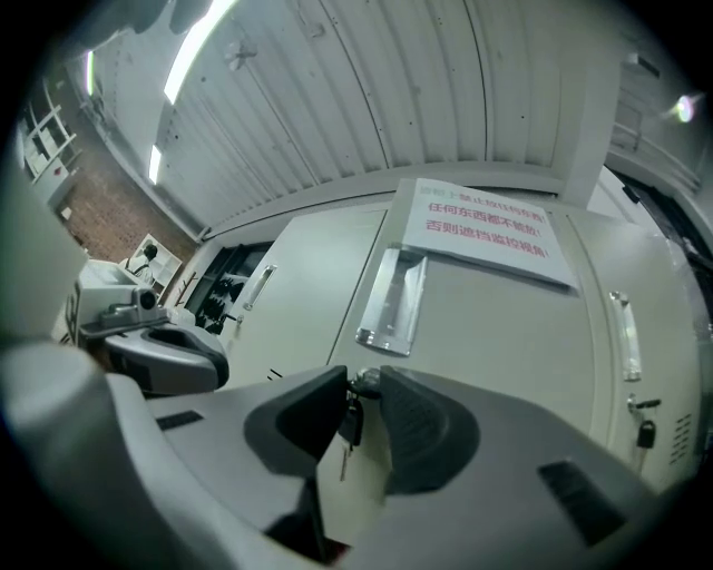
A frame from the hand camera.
- Depth-wise, pixel column 430, row 170 or pixel column 507, row 313: which comes first? Reply in plain English.
- Of pixel column 430, row 170 and pixel column 507, row 313, the lower depth value goes to pixel column 507, row 313.
- What is the true 3D distance from pixel column 361, row 163 to pixel column 370, row 252? I need it in centimeters. No need to be exact. Reply in plain English.
- Between pixel column 361, row 163 and pixel column 370, row 252, the distance is 134 cm.
- Pixel column 370, row 252 or pixel column 361, row 163, which one's closer? Reply in plain English.
- Weighing pixel column 361, row 163 against pixel column 370, row 252 for camera distance, the nearer is pixel column 370, row 252.
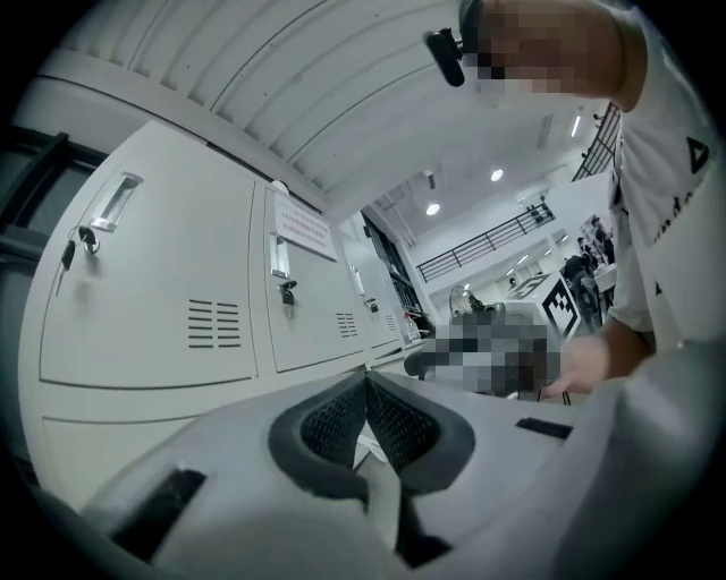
- Depth-wise, pixel column 247, row 201 or pixel column 492, row 185: which comes first? Reply in plain English.
- Of pixel column 247, row 201 and pixel column 492, row 185, the lower depth value goes to pixel column 247, row 201.
- What is the true 3D distance from pixel column 403, row 189 to pixel column 258, row 359? I need it in centimeters. No need to be exact. Reply in plain English.
- Between pixel column 403, row 189 and pixel column 258, row 359, the distance is 544 cm.
- Pixel column 258, row 359 or pixel column 500, row 209, which one's closer? Reply in plain English.
- Weighing pixel column 500, row 209 against pixel column 258, row 359 for camera distance, the nearer is pixel column 258, row 359.
